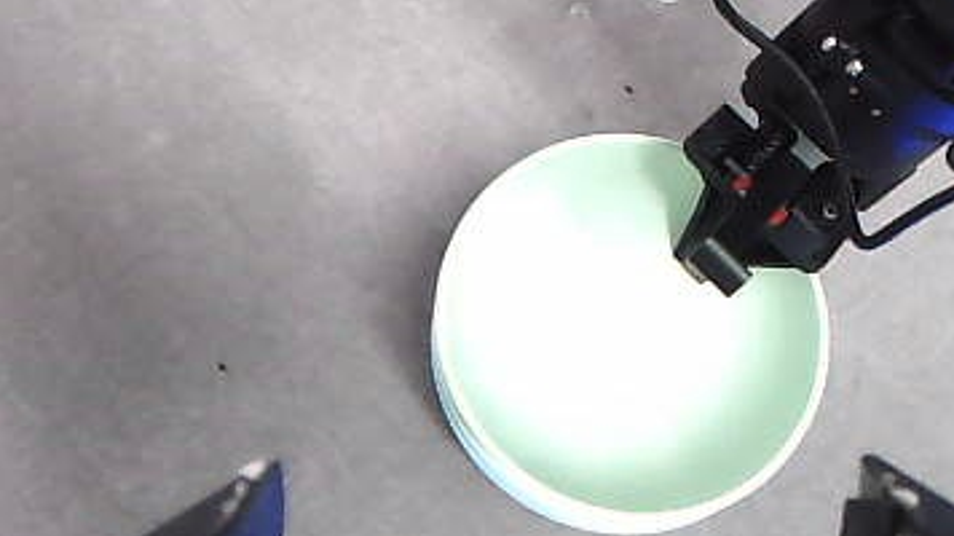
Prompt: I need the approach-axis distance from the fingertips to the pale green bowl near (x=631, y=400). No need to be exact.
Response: Around 31 cm forward.

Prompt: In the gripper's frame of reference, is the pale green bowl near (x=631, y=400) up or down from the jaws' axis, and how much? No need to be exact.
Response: Shift 15 cm down.

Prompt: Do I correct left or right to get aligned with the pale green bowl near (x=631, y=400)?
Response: Right, as far as I can tell.

